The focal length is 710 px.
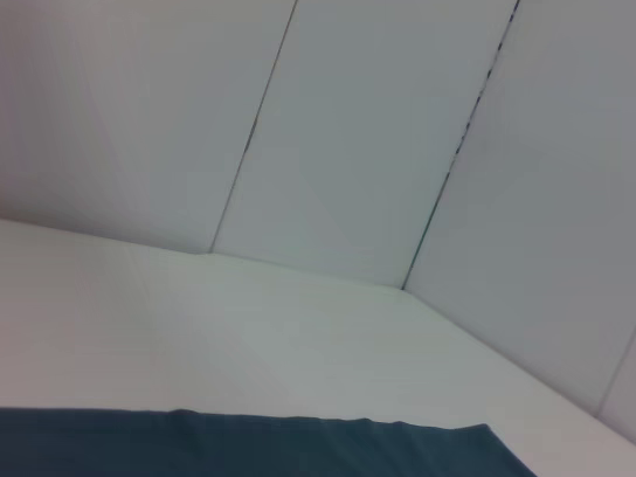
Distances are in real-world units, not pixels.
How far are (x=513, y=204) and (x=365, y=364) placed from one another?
43.1 cm

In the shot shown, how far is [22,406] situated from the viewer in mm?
480

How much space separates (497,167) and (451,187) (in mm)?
91

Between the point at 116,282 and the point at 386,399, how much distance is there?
31.2cm

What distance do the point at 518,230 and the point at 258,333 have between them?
0.500 meters

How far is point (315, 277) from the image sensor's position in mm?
1099

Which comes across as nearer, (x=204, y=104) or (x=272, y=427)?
(x=272, y=427)

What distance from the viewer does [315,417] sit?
2.062 feet

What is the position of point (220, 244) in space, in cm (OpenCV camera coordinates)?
(-14.0, 0.9, 101.3)

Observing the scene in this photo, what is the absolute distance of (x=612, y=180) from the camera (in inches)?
39.25

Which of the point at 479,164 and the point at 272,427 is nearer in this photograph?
the point at 272,427

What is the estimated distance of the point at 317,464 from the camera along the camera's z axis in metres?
0.555

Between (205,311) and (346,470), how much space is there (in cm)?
28.1

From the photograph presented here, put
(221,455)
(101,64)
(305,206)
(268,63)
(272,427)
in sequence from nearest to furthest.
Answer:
(221,455)
(272,427)
(101,64)
(268,63)
(305,206)

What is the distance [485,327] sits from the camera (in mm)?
1111

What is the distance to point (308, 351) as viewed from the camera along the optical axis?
2.564 ft

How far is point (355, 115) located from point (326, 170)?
92 millimetres

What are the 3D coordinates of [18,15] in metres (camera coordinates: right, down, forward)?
(-0.328, -0.244, 0.773)

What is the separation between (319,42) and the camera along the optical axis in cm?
98.3

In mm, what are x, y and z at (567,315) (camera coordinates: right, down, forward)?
(347, 107, 1014)

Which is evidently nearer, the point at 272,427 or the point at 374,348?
the point at 272,427

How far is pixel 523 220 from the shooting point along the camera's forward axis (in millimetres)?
1092

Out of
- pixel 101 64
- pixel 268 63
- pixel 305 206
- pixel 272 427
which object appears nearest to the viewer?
pixel 272 427
